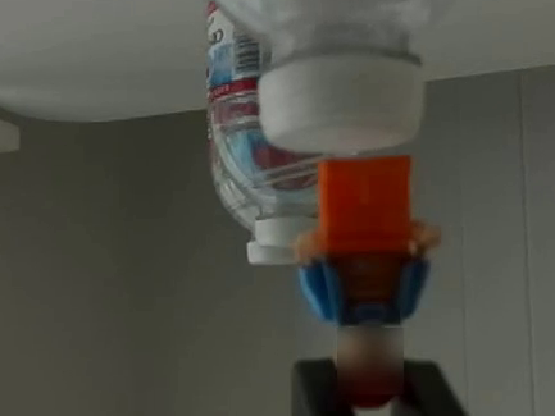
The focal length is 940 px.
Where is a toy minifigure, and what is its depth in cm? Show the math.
Position in the image: (363, 251)
Edge pixels: (336, 366), (389, 157)
Size in pixels = sqrt((389 - 336)**2 + (366 - 157)**2) = 216 px
Real size ~ 3.6 cm
Distance = focal length * real size / size in pixels = 940 * 3.6 / 216 = 15.7 cm
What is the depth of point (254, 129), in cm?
36.3
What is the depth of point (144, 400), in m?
1.380
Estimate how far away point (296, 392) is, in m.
0.158
